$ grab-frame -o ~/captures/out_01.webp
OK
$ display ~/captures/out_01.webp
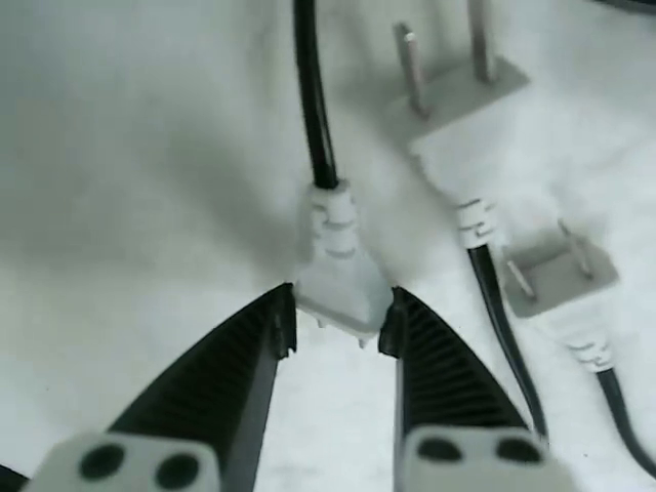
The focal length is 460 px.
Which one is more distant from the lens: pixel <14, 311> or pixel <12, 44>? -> pixel <14, 311>
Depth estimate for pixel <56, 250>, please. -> 12.4 cm
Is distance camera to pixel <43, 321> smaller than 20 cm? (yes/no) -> yes
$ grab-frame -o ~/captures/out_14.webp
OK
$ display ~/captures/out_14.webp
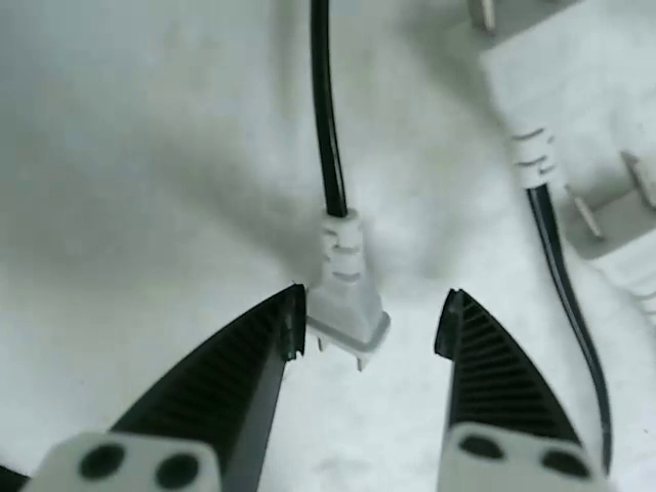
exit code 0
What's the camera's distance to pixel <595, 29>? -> 9.0 cm
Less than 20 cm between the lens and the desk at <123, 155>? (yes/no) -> yes
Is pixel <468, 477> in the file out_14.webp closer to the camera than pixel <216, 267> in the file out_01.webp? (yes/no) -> yes
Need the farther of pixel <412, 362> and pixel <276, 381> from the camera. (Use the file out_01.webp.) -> pixel <276, 381>
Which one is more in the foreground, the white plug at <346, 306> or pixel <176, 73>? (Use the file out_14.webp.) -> pixel <176, 73>
